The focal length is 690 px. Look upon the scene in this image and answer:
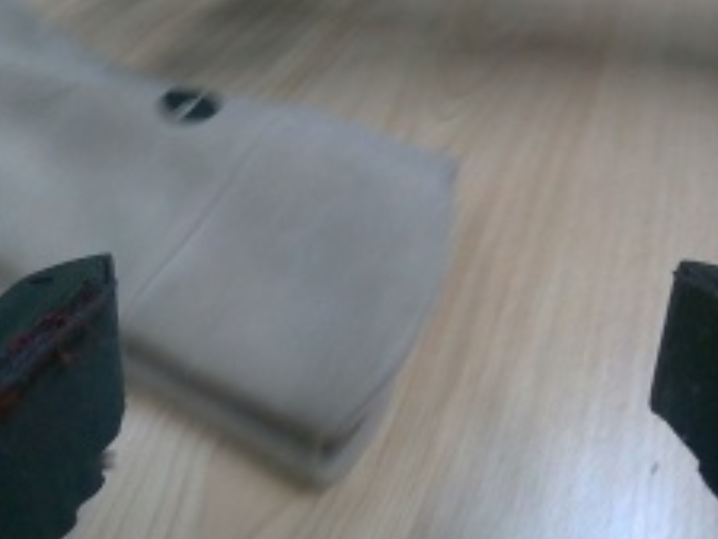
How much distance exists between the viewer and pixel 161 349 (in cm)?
15.6

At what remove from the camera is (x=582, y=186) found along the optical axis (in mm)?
213

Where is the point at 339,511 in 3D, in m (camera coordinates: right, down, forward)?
(-0.004, 0.049, 0.140)

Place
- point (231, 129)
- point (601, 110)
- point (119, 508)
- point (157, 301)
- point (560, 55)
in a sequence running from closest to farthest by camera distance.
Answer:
point (119, 508), point (157, 301), point (231, 129), point (601, 110), point (560, 55)

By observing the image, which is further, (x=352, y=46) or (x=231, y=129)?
(x=352, y=46)

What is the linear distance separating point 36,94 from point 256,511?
5.37 inches

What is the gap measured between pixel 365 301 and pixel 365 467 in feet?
0.143

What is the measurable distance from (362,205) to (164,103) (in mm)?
64

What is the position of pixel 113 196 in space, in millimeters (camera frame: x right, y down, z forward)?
(-65, -19, 178)

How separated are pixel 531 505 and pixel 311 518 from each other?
4.6 centimetres

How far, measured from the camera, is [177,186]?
181 millimetres

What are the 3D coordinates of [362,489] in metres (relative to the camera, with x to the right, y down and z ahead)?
(0.001, 0.046, 0.144)

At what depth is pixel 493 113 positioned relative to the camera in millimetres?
234

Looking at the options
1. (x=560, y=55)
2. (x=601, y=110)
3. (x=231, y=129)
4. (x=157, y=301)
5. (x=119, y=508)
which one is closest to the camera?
(x=119, y=508)

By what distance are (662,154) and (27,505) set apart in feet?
0.700

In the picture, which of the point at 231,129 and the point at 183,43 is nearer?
the point at 231,129

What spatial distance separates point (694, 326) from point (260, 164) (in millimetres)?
125

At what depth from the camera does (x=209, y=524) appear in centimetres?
13.6

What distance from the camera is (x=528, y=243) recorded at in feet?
0.641

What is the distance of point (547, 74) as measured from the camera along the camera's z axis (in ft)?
0.825

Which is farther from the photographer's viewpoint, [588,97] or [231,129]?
[588,97]

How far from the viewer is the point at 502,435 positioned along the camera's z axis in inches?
6.13

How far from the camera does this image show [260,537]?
13.6 centimetres
